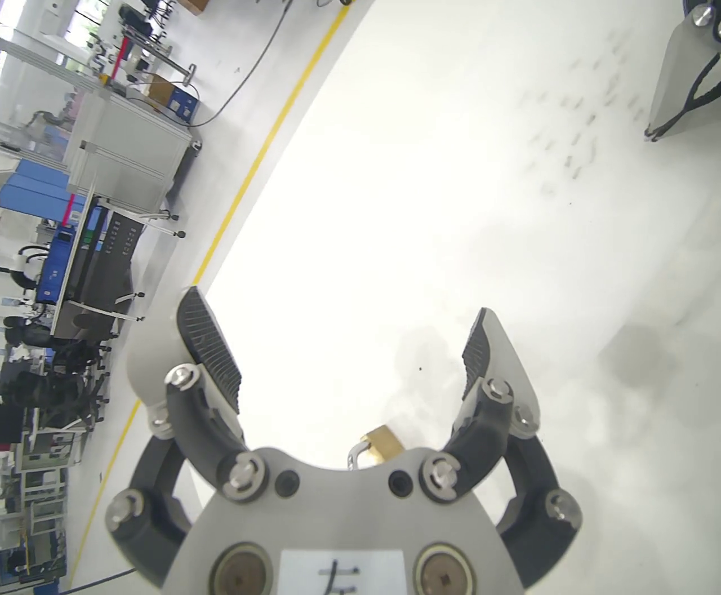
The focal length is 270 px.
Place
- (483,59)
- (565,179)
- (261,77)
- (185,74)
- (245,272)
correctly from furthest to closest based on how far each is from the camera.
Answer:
(185,74), (261,77), (245,272), (483,59), (565,179)

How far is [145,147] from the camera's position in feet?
7.487

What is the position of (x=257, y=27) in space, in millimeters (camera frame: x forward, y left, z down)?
(2248, 836, -2410)

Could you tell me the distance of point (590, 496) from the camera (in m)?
0.151

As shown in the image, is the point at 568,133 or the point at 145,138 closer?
the point at 568,133

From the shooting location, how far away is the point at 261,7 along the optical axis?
90.14 inches

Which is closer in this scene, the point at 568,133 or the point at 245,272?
the point at 568,133

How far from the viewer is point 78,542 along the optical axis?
3241mm

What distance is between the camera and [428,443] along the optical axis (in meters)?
0.213

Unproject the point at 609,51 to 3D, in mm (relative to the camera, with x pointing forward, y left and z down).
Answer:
(167, -187, -177)

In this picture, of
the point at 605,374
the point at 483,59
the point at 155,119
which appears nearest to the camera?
the point at 605,374

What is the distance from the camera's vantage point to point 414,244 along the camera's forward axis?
24.1 cm

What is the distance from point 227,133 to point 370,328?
2.601 metres

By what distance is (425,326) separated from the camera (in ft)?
0.742

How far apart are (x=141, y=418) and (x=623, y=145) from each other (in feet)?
10.913

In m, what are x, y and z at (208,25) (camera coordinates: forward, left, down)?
(3.270, 1.880, -3.606)

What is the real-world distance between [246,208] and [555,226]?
1894 millimetres

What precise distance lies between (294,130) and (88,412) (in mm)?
4368

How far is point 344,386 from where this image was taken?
0.266 meters

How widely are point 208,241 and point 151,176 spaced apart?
1.111 metres

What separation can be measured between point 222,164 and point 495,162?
7.985 feet

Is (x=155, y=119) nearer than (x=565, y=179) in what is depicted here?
No

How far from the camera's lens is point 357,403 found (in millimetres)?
255
